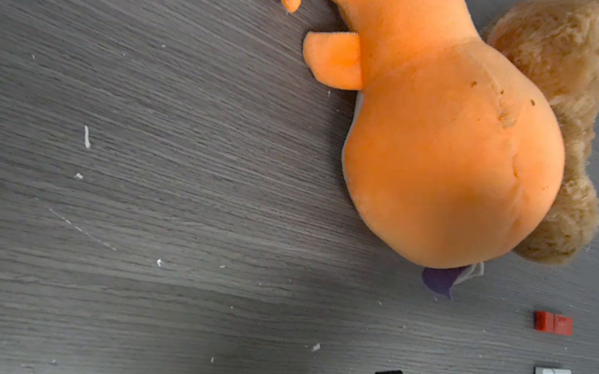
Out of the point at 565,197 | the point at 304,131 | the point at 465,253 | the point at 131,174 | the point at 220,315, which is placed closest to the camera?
the point at 131,174

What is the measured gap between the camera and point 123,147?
7.24 inches

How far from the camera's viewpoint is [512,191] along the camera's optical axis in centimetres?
22.4

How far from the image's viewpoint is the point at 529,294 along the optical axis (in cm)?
41.5

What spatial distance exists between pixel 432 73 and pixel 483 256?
0.320 feet

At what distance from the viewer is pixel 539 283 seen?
0.429 metres

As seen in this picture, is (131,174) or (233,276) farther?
(233,276)

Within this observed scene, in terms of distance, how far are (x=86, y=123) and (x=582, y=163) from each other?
329mm

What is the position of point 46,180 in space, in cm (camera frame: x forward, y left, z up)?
(15.9, 11.2, 0.3)

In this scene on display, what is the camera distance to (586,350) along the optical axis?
47.5 centimetres

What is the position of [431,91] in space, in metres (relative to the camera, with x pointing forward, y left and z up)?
(0.229, -0.064, 0.045)

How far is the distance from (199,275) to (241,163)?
6.4 centimetres

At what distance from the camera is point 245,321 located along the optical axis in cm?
21.7

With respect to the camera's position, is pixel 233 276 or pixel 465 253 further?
pixel 465 253

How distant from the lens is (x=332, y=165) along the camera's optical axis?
27.3 centimetres

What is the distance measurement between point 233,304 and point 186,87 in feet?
0.373

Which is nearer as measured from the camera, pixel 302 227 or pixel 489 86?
pixel 489 86

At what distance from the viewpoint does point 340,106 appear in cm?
28.4

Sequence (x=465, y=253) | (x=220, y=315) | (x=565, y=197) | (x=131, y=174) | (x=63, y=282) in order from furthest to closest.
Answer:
(x=565, y=197) > (x=465, y=253) > (x=220, y=315) > (x=131, y=174) > (x=63, y=282)

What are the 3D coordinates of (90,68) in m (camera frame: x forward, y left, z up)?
(0.178, 0.100, 0.054)

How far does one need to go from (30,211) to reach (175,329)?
3.45 inches

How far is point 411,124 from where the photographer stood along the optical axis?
22.8cm

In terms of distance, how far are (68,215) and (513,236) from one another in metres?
0.227
